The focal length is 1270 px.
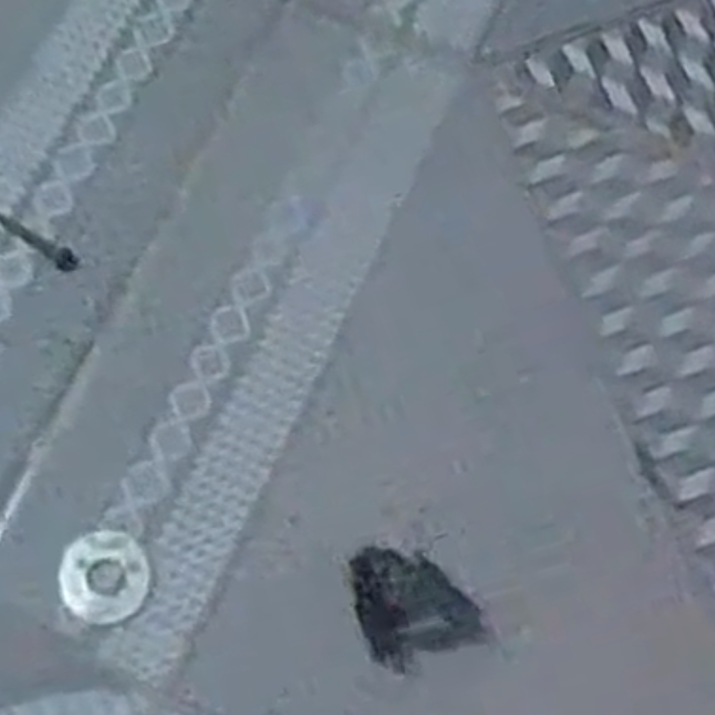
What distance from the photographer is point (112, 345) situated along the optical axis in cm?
40.8

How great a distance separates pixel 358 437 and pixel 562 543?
7.0 centimetres

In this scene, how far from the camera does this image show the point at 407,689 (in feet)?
1.260

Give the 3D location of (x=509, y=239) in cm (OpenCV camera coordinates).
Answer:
(5.1, -4.0, 42.3)

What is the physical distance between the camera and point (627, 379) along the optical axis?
411mm

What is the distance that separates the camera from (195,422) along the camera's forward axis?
1.322ft

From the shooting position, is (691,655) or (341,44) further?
(341,44)

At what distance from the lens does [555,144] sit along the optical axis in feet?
1.416

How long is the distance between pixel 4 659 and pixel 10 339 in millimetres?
99

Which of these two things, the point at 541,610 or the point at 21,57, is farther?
the point at 21,57

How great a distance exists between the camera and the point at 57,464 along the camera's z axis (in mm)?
396

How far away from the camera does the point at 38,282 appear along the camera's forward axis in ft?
1.352

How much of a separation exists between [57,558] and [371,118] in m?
0.180

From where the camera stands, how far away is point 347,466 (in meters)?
0.399

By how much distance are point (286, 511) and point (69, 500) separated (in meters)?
0.067

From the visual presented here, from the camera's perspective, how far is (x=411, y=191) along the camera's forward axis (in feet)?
1.407

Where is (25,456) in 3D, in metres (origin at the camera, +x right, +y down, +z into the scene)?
(-0.104, 0.031, 0.397)

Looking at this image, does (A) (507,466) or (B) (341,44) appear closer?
(A) (507,466)

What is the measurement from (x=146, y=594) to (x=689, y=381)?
0.183 m

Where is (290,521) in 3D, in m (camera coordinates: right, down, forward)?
(-0.021, 0.050, 0.394)

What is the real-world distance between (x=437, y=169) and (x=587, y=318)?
7.1 cm
